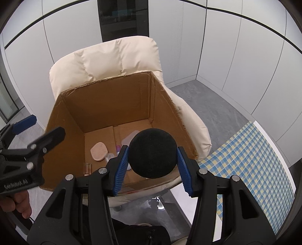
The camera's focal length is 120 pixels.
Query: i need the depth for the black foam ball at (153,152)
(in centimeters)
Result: approximately 11.1 cm
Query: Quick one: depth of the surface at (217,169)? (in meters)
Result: approximately 0.300 m
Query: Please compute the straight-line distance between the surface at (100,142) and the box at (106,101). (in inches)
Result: approximately 6.0 in
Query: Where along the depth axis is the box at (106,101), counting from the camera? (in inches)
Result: approximately 14.0 in
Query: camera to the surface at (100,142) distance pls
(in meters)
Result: approximately 0.387 m
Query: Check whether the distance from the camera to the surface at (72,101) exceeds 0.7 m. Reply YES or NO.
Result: NO
